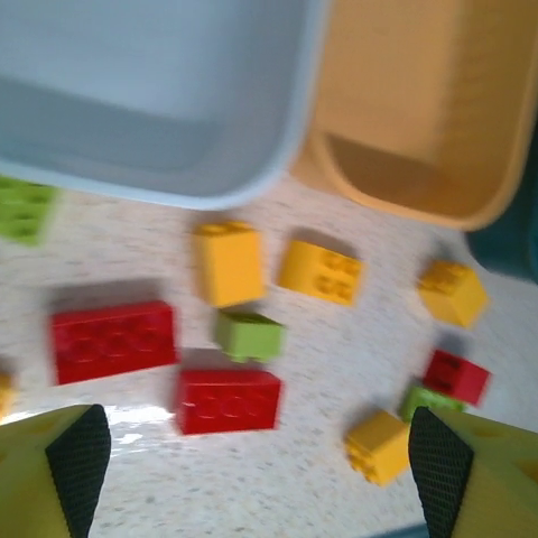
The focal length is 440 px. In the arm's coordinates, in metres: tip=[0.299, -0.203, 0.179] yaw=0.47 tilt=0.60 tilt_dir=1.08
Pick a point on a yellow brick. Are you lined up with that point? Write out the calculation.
Yellow brick: at (316, 271)
Spot straight below the gripper: (111, 293)
Gap right in the picture ≈ 0.123 m
Gap up in the picture ≈ 0.007 m
Picture right, in the arm's axes = (cos(yaw), sin(yaw)) = (cos(0.47), sin(0.47)) = (0.892, 0.453)
Picture up, in the arm's axes = (-sin(yaw), cos(yaw)) = (-0.453, 0.892)
Move = gap right * picture right + gap up * picture up = 0.123 * (0.892, 0.453) + 0.007 * (-0.453, 0.892) = (0.107, 0.062) m
New position = tip + move = (0.299, -0.203) + (0.107, 0.062) = (0.406, -0.141) m
Length of the move = sqrt(0.107^2 + 0.062^2) = 0.124 m
Lined up (within 0.02 m)? 0.124 >= 0.02, so no
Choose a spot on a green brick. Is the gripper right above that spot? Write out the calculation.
Green brick: at (10, 207)
Spot straight below the gripper: (111, 293)
Gap right in the picture ≈ -0.046 m
Gap up in the picture ≈ 0.047 m
Picture right, in the arm's axes = (cos(yaw), sin(yaw)) = (cos(0.47), sin(0.47)) = (0.892, 0.453)
Picture up, in the arm's axes = (-sin(yaw), cos(yaw)) = (-0.453, 0.892)
Move = gap right * picture right + gap up * picture up = -0.046 * (0.892, 0.453) + 0.047 * (-0.453, 0.892) = (-0.062, 0.021) m
New position = tip + move = (0.299, -0.203) + (-0.062, 0.021) = (0.237, -0.182) m
Length of the move = sqrt((-0.062)^2 + 0.021^2) = 0.065 m
Lined up (within 0.02 m)? 0.065 >= 0.02, so no
